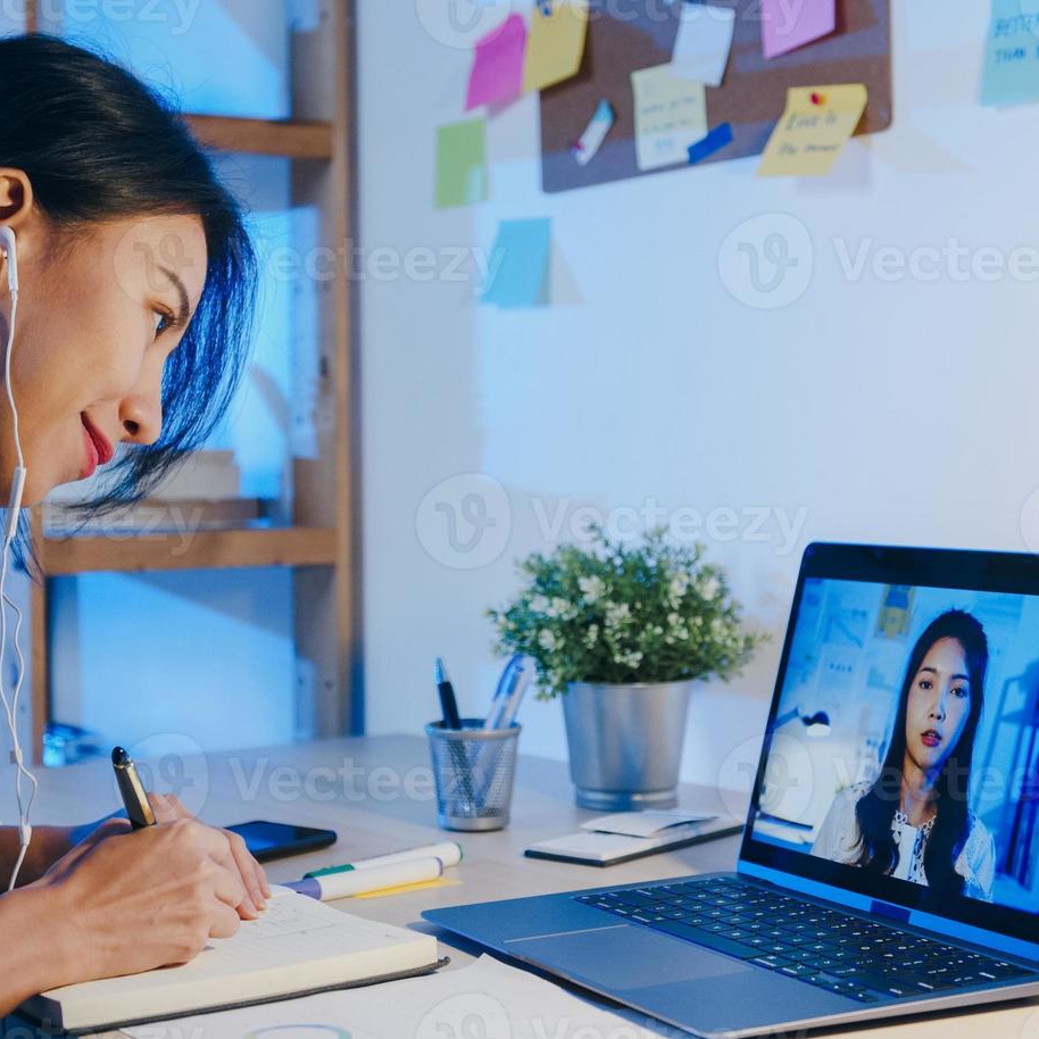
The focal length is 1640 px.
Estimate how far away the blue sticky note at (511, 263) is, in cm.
165.4
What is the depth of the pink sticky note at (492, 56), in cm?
165.0
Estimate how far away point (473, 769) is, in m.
1.240
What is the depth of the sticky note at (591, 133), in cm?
156.0
